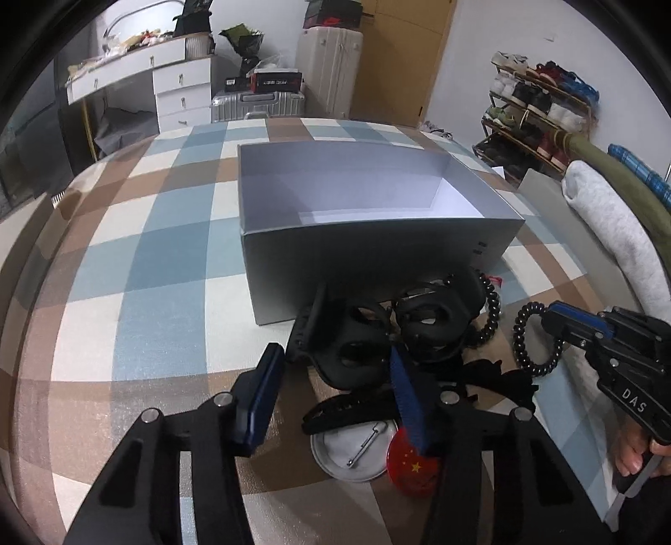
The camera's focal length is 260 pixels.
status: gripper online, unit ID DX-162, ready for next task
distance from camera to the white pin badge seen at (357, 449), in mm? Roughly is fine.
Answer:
The depth is 102 mm.
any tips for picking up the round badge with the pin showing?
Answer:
Grip it gently by the rim, avoiding the pin.
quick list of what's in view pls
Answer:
Open box, black hair clips, beaded hair ties, two round badges, grippers, checkered cloth, shoe rack, suitcases, white desk.
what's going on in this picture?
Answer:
Black gripper jaws are over a pile of black hair clips and round badges beside an open box on a checkered cloth, with another handheld gripper at the right.
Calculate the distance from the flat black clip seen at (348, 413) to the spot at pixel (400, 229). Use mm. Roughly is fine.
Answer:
I'd say 84 mm.
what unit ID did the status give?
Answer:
DX-162
